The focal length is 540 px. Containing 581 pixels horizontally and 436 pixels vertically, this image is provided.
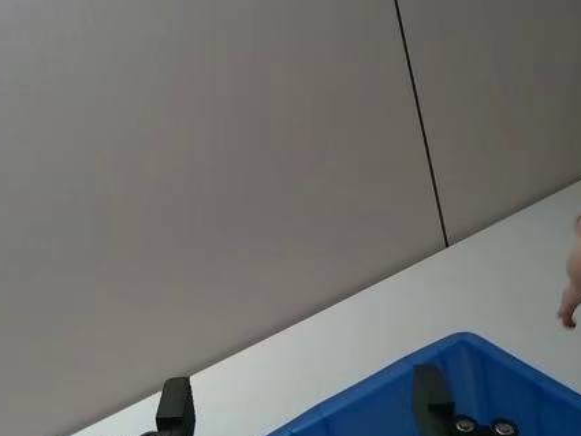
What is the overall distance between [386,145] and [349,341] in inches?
8.79

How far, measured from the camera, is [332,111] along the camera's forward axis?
580mm

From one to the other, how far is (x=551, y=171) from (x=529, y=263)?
198 mm

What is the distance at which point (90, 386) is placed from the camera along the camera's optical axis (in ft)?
1.718

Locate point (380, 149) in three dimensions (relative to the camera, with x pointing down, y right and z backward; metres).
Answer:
(-0.078, 0.102, -0.615)

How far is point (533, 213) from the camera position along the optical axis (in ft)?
2.277

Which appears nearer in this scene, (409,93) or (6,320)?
(6,320)

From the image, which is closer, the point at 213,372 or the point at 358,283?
the point at 213,372

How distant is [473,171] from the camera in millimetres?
677

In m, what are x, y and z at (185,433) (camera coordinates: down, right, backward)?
(0.064, -0.031, -0.160)

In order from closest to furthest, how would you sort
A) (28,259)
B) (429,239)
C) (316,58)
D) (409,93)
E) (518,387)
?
(518,387) < (28,259) < (316,58) < (409,93) < (429,239)

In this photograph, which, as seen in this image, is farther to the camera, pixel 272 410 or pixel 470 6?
pixel 470 6

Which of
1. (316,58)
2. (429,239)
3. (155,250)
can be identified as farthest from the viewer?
(429,239)

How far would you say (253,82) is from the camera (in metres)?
0.537

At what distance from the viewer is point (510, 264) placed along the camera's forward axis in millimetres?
600

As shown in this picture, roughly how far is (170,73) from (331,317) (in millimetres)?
308

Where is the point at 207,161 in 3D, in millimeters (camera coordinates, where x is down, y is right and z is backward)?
(-56, -83, -532)

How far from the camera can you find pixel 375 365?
49.9 cm

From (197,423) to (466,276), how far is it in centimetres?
32.4

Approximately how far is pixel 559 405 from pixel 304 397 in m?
0.228

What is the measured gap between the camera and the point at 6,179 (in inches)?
18.04

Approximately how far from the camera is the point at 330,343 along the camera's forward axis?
1.805 ft

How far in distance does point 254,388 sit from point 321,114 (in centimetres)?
28.8
